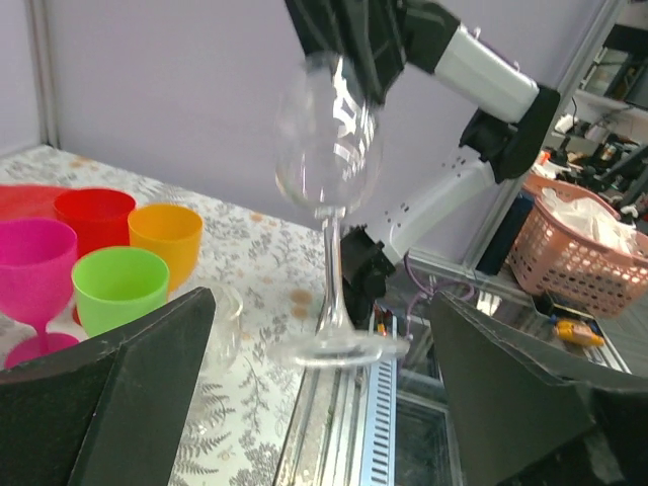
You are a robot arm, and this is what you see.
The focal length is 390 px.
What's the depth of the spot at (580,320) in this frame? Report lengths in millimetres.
It's 820 mm away.
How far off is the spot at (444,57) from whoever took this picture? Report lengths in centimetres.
Maybe 40.0 cm.
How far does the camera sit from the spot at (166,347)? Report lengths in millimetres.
I'd estimate 107 mm.
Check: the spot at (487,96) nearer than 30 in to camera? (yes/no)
yes
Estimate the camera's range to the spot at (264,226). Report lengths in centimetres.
It's roughly 83.6 cm from the lens.
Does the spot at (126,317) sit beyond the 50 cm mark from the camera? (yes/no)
no
